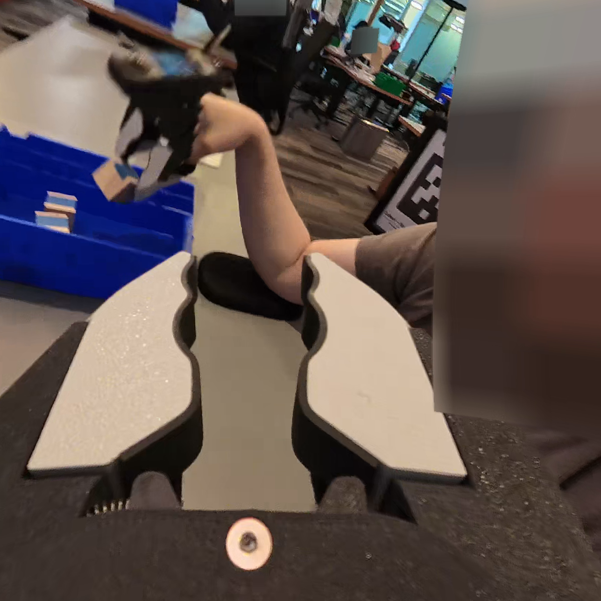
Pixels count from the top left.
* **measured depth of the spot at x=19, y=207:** 19.8 in
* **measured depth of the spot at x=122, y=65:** 12.6 in
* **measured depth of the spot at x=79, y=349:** 3.1 in
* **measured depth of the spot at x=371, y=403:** 3.0 in
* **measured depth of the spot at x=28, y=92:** 32.5 in
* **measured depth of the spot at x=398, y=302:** 21.3 in
